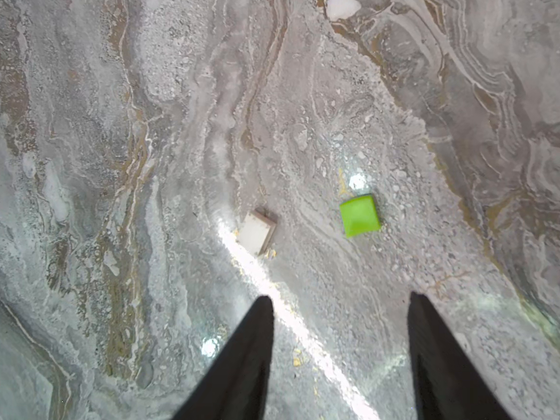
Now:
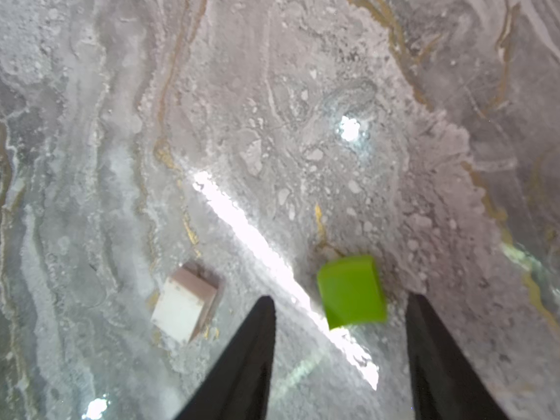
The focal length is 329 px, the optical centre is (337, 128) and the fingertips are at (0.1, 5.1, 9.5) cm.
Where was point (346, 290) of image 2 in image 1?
[357, 218]
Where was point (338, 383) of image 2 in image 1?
[351, 281]
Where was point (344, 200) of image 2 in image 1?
[355, 163]
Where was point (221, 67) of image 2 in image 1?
[285, 88]
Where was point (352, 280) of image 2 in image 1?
[360, 212]
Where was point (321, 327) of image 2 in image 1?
[341, 244]
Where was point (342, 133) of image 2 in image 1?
[354, 124]
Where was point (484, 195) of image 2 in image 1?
[435, 157]
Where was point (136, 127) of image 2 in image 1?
[231, 124]
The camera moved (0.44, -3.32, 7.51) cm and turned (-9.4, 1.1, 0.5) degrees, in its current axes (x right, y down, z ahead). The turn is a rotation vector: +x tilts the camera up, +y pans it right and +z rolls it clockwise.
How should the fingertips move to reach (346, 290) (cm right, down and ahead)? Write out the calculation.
Same point in image 1: (357, 218)
Lens distortion: small
Without the rotation = (357, 218) rotated by (9.4, -1.1, -0.5) degrees = (351, 162)
Disparity in y = 162 - 290 = -128 px
Pixels from centre = 162 - 128 = 34 px
Depth = (focal length * move down - pixels from centre * move ahead) / disparity = (329 * (-3.32) - 34 * 7.51) / (-128) = (-1092.28 - 255.34) / (-128) = -1347.62 / (-128) = 10.5 cm
Right of the camera ≈ 0.3 cm
Down from the camera ≈ 4.8 cm
Offset = (right, down, depth) - fingertips = (0.3, 4.8, 10.5) - (0.1, 5.1, 9.5) = (0.2, -0.3, 1.0) cm
Is that point where the fingertips would close? maybe
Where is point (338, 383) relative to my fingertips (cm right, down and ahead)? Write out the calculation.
Same point in image 1: (351, 281)
Lens distortion: small
Without the rotation = (351, 281) rotated by (9.4, -1.1, -0.5) degrees = (345, 219)
Disparity in y = 219 - 383 = -164 px
Pixels from centre = 219 - 128 = 91 px
Depth = (focal length * move down - pixels from centre * move ahead) / disparity = (329 * (-3.32) - 91 * 7.51) / (-164) = (-1092.28 - 683.41) / (-164) = -1775.69 / (-164) = 10.8 cm
Right of the camera ≈ 0.0 cm
Down from the camera ≈ 7.8 cm
Offset = (right, down, depth) - fingertips = (0.0, 7.8, 10.8) - (0.1, 5.1, 9.5) = (-0.1, 2.7, 1.3) cm
Is that point where the fingertips would close? no
